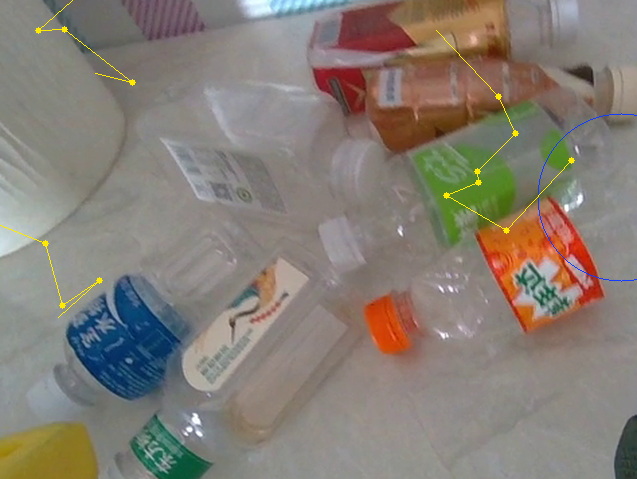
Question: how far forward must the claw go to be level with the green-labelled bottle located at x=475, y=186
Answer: 19.0 cm

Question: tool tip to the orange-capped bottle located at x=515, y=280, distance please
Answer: 16.7 cm

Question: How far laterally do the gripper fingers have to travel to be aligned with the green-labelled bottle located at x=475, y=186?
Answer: 6.3 cm to the right

